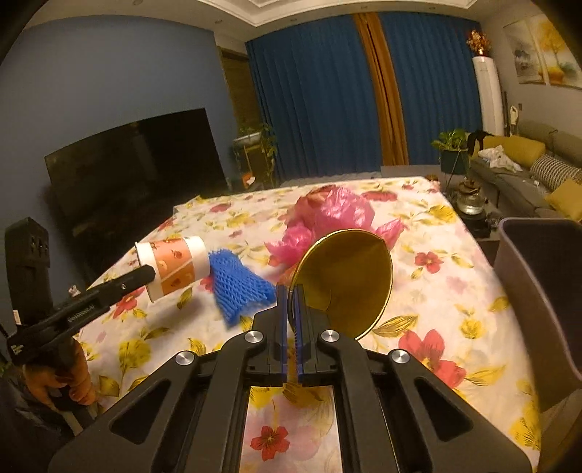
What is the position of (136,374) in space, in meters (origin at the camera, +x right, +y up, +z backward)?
(-0.177, -0.158, -0.179)

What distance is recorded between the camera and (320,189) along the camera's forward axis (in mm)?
317

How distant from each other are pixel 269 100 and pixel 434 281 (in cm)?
338.5

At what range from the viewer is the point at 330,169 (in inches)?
123.11

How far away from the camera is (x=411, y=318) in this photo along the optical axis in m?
0.186

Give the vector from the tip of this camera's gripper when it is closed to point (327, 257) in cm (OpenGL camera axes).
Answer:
(2.5, 2.4, -2.1)

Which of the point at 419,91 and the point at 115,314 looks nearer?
the point at 115,314

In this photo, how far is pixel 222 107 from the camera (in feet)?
6.927

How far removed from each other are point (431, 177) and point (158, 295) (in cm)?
153.8

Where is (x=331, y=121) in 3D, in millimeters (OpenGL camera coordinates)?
(572, 1611, -2774)

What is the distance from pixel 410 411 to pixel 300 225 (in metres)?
0.279

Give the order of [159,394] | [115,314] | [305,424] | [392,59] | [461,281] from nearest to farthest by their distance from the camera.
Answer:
[159,394]
[305,424]
[461,281]
[115,314]
[392,59]

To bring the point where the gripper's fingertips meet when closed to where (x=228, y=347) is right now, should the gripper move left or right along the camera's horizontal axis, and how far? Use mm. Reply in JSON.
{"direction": "left", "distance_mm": 23}

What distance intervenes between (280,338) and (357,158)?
126.74 inches

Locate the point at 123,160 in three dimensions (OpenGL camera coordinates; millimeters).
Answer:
(-997, 465, -1013)

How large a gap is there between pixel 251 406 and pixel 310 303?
10.7 cm

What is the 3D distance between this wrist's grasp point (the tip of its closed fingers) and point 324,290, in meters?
0.037

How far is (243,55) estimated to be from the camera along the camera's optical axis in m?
2.422

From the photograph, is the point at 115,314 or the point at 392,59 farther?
the point at 392,59

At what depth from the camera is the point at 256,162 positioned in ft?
7.344

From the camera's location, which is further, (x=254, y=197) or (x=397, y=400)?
(x=254, y=197)

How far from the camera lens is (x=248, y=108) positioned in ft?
8.876

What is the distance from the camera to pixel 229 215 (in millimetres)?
549

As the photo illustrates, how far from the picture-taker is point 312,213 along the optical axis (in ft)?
1.015

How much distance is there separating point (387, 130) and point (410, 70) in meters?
0.973

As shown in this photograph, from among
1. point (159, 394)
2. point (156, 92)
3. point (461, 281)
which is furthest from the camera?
point (156, 92)

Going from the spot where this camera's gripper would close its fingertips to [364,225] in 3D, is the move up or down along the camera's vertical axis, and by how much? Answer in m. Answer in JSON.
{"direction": "up", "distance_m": 0.049}
